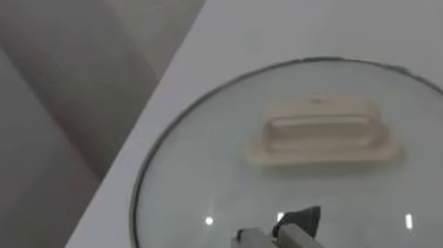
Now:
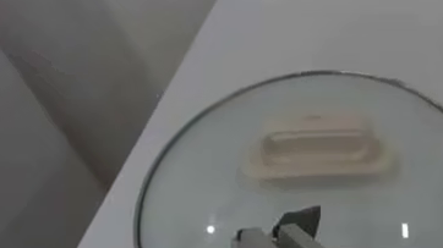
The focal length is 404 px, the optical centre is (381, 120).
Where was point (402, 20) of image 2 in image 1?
[405, 6]
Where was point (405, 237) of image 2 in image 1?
[409, 228]
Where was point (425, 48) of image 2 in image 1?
[429, 34]
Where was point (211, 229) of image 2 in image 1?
[209, 220]
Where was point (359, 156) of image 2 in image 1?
[365, 143]
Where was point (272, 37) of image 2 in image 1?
[272, 23]
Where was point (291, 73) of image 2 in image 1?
[293, 60]
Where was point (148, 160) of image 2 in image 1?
[145, 148]
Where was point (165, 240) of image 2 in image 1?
[163, 229]
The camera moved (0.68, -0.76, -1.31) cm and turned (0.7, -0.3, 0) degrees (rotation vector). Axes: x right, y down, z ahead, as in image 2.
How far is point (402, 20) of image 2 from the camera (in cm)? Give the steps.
Match in image 1: (405, 6)
Lens distortion: small
Without the rotation = (405, 6) rotated by (-0.7, 0.3, 0) degrees = (407, 11)
Shift in y = 11 − 20 = -9 px, too small to triangulate
Estimated depth ≈ 55.0 cm
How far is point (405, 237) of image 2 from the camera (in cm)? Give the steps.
Match in image 1: (409, 228)
Lens distortion: small
Without the rotation = (409, 228) rotated by (-0.7, 0.3, 0) degrees = (411, 233)
Shift in x = 411 − 405 = 6 px, too small to triangulate
Estimated depth ≈ 30.8 cm
